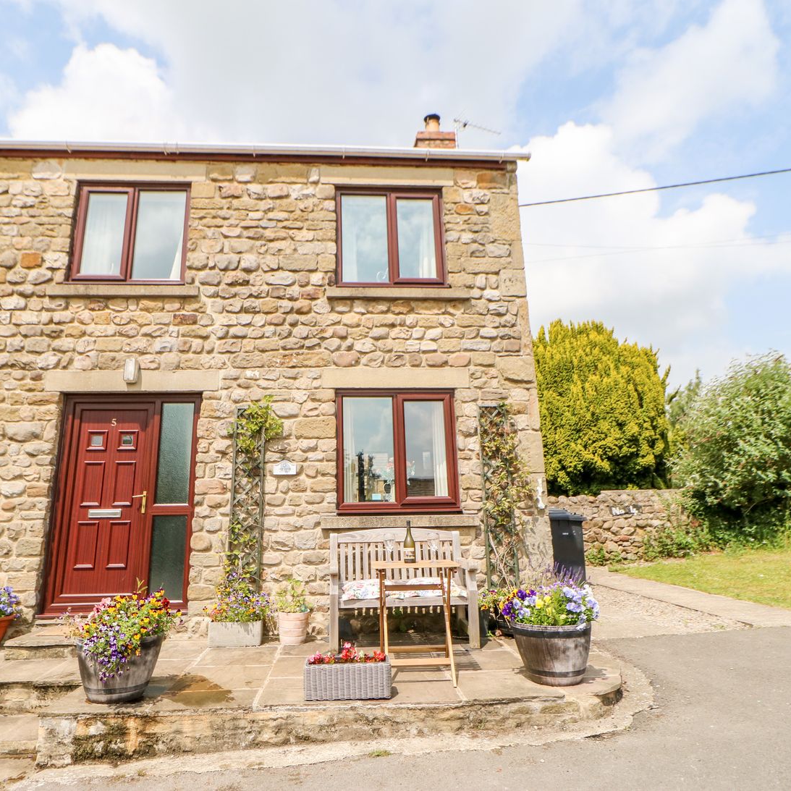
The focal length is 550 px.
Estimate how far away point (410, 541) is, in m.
4.617
